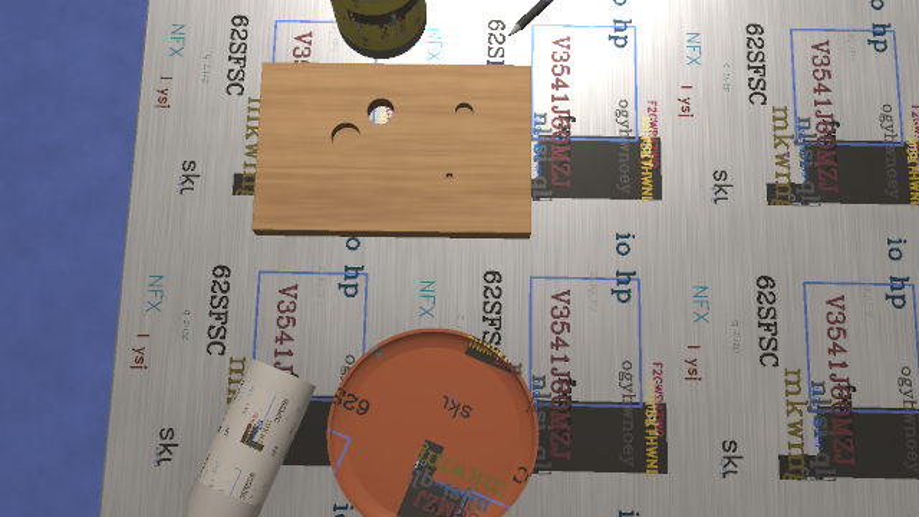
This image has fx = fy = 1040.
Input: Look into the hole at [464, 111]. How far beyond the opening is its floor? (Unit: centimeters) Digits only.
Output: 0.9
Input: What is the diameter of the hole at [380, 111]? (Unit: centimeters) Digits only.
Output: 1.9
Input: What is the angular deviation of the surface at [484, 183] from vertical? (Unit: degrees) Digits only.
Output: 90
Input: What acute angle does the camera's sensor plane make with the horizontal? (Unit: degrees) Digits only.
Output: 13
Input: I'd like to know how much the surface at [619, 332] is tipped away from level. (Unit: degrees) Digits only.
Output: 0
